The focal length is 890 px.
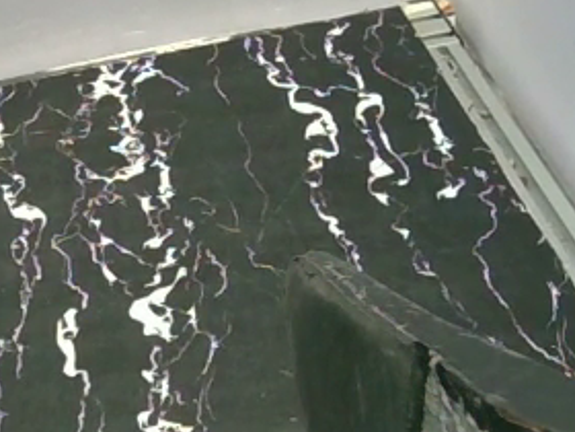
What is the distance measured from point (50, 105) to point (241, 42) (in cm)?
17.0

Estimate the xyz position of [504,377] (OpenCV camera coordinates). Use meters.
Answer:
(0.021, 0.016, 0.096)

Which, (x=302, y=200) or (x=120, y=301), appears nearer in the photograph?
(x=120, y=301)

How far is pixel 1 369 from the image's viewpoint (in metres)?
0.513

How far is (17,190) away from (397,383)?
22.35 inches

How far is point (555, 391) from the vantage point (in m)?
0.095

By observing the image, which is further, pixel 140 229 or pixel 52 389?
pixel 140 229

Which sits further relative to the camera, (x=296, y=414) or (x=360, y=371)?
(x=296, y=414)

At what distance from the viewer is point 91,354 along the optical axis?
0.520 metres

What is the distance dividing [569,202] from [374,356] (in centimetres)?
51.0

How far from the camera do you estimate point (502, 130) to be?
64.7 cm

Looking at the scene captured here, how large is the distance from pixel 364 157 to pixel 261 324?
15.9 cm

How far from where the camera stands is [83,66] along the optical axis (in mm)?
747

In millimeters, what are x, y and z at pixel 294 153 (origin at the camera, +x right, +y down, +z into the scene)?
(2, -44, 645)

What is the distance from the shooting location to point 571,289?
21.34 inches

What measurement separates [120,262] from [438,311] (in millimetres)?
194

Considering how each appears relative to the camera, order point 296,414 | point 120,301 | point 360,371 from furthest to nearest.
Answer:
point 120,301 → point 296,414 → point 360,371

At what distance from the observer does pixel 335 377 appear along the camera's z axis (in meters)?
0.128

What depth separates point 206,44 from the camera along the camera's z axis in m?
0.756

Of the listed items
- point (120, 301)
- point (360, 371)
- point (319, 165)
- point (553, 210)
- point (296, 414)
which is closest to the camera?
point (360, 371)

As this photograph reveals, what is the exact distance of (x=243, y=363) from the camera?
20.16 inches

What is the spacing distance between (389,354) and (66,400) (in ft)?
1.379

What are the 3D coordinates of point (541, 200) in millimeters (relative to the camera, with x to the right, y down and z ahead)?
(150, -10, 596)
